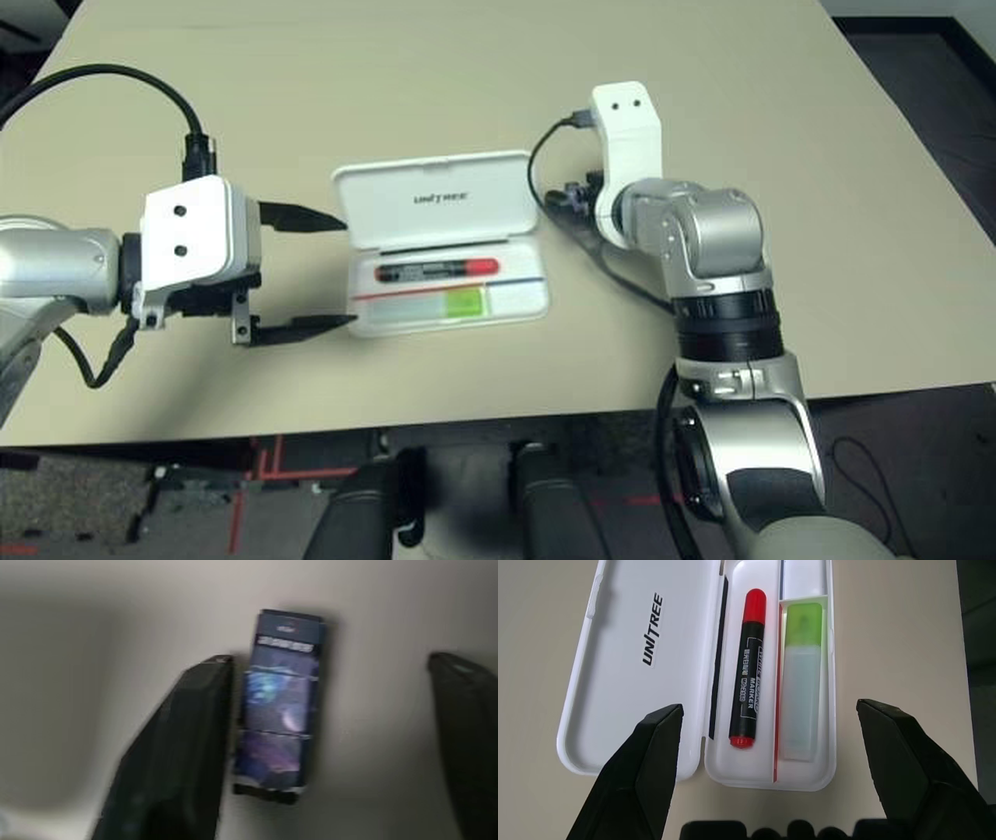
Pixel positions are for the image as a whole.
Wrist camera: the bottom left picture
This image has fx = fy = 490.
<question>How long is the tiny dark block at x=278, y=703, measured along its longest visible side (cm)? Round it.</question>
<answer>4 cm</answer>
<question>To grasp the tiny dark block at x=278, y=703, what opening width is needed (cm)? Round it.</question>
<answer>2 cm</answer>
